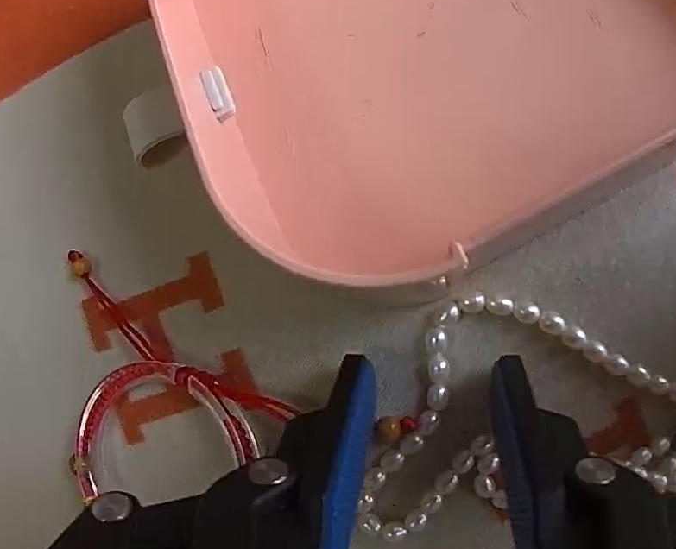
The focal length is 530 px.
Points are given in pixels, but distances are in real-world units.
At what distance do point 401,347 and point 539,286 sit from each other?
0.04 m

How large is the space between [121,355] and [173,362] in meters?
0.02

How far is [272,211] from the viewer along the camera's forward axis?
140 mm

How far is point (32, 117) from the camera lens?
0.539 feet

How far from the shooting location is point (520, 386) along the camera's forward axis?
9.8 centimetres

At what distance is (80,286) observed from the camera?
0.495 ft

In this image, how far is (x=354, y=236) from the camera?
0.450ft

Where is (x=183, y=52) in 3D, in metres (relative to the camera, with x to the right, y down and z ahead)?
(-0.038, -0.051, 0.114)

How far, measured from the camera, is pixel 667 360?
12.0 centimetres

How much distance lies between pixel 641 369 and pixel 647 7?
11.3 cm

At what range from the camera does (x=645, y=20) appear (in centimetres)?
13.1

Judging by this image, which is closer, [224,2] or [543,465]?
[543,465]

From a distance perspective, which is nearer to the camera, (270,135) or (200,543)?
(200,543)

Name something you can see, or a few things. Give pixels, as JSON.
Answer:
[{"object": "red cord bracelet", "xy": [164, 401]}, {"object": "beige ring", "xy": [151, 125]}, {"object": "pearl necklace", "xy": [587, 354]}]

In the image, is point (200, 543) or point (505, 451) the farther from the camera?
point (505, 451)

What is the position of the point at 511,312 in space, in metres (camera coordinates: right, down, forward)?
(0.044, 0.010, 0.129)

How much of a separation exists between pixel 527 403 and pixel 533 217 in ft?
0.11

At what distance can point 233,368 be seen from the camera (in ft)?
0.46
